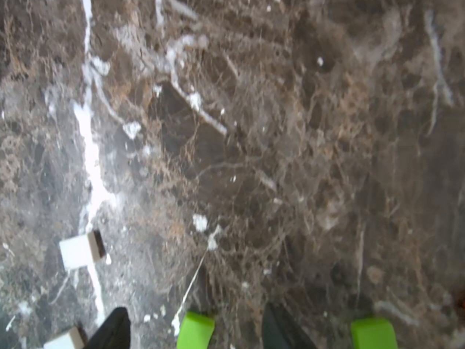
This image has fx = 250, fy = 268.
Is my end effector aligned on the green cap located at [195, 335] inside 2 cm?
No.
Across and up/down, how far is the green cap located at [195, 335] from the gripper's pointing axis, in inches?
Left 0.1 in, down 1.7 in.
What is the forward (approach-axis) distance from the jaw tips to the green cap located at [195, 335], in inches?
Approximately 0.8 in.
